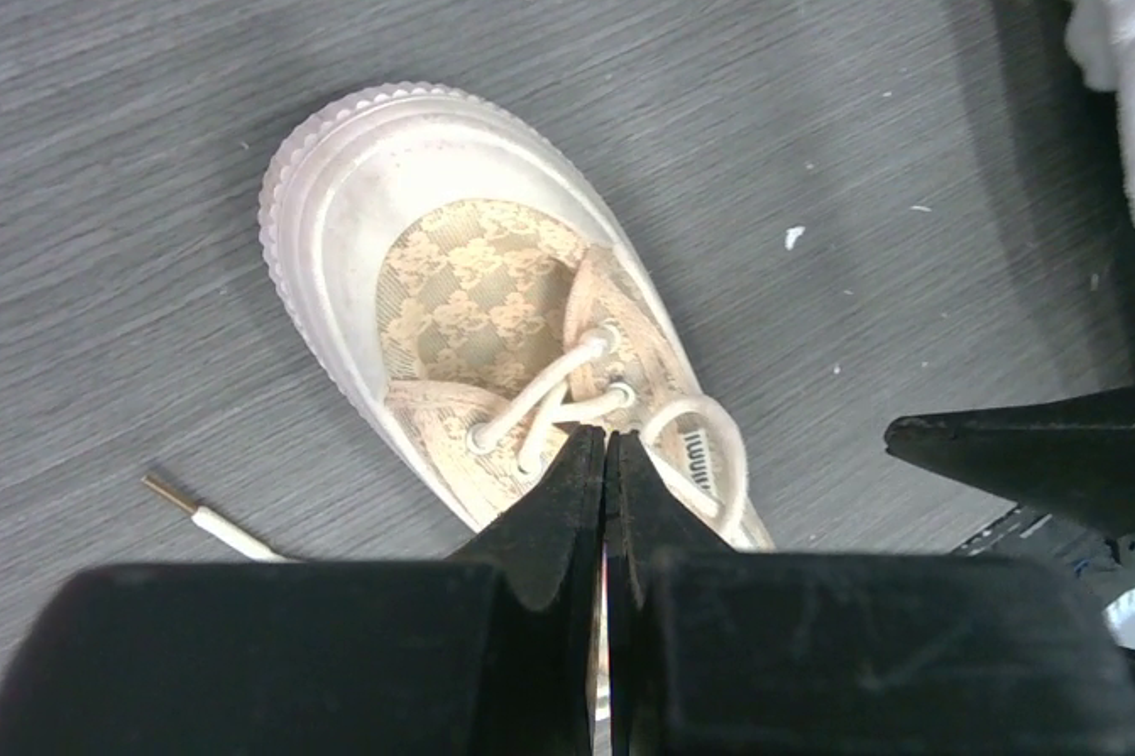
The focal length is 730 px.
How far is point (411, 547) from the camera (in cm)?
25.6
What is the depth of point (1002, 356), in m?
0.347
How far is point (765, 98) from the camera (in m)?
0.266
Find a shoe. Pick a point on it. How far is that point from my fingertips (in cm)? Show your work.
Where the fingertips would meet: pixel (601, 442), depth ≈ 14.9 cm
Shoe: pixel (462, 278), depth ≈ 20.1 cm
Ahead = object depth - fingertip depth = 20.1 - 14.9 = 5.2 cm
Right of the fingertips ≈ -3.9 cm
Down from the fingertips ≈ -3.9 cm
Distance = √(ahead² + right² + down²) = √(5.2² + (-3.9)² + (-3.9)²) = 7.6 cm
